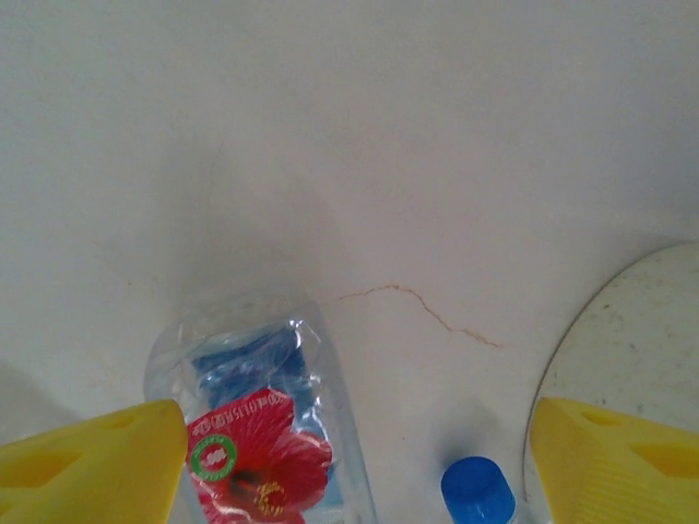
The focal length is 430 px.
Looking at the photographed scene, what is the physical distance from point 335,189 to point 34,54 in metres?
0.104

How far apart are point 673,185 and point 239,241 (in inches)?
9.28

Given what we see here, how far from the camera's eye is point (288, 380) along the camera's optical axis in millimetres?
127

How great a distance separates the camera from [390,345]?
18.9 centimetres

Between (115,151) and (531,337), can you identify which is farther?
(531,337)

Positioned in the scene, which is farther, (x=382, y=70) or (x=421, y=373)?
(x=421, y=373)

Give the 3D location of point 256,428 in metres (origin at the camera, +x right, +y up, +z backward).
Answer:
(-0.027, -0.049, -0.125)

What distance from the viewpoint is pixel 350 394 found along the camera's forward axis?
0.187 m

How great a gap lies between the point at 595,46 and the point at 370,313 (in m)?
0.165

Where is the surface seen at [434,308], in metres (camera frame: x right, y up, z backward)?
(0.038, -0.021, -0.194)

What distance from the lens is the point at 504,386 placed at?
8.55 inches

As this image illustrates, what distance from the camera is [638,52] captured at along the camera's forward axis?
0.211 m

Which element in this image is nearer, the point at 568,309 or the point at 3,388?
the point at 3,388

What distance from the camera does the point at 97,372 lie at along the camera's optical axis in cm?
15.0

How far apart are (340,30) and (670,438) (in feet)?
0.511

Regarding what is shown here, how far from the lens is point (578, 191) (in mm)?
212

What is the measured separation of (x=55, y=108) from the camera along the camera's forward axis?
132 millimetres

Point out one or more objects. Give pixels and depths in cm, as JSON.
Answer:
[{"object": "red-label bottle", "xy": [260, 437], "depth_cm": 12.5}]
